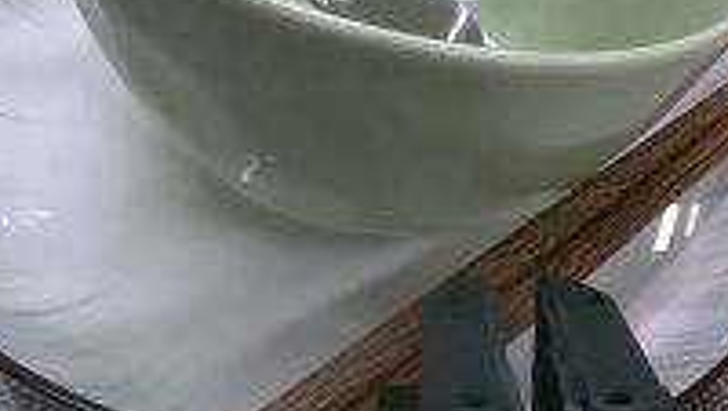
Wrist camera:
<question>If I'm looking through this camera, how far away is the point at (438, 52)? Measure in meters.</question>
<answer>It's 0.092 meters away.</answer>
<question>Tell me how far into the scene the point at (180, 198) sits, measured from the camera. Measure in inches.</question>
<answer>That's 6.6 inches.</answer>
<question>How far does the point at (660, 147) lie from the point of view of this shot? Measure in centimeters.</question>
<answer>About 14.6 centimeters.</answer>
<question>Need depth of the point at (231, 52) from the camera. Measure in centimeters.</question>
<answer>Somewhere near 10.1 centimeters.</answer>
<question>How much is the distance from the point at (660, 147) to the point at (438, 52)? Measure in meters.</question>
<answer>I'd say 0.072 meters.</answer>
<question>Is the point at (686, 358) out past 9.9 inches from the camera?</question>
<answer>Nope</answer>
